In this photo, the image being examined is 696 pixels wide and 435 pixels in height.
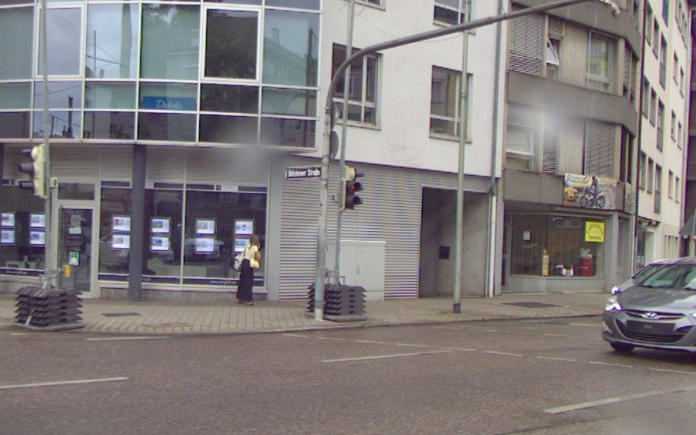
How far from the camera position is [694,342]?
11386 mm

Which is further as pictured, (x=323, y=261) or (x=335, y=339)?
(x=323, y=261)

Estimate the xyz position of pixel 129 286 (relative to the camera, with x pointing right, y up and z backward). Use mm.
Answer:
(-4963, -1519, -16432)

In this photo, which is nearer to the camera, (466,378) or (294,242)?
(466,378)

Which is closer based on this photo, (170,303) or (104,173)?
(170,303)

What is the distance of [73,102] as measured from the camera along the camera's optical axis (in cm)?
1612

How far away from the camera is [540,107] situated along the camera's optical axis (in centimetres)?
2517

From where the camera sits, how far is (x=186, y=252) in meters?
17.3

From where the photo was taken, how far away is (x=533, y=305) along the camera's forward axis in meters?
19.6

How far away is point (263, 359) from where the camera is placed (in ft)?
29.6

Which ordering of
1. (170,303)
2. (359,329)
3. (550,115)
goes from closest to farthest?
(359,329) < (170,303) < (550,115)

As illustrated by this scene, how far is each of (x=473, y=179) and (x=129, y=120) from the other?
1103 centimetres

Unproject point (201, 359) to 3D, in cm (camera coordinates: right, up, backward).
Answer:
(-174, -163, -874)

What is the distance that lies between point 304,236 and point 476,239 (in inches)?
274

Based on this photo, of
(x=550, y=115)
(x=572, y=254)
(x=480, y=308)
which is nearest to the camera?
(x=480, y=308)

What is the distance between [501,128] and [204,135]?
34.9 feet

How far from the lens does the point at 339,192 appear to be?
1567 cm

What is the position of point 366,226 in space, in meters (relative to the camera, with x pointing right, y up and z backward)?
(0.43, -0.24, -20.06)

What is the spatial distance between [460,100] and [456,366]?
9943 mm

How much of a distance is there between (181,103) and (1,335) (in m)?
12.7

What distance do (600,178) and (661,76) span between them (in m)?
16.4

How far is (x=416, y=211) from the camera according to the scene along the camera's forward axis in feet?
70.1

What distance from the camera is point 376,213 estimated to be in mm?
20395
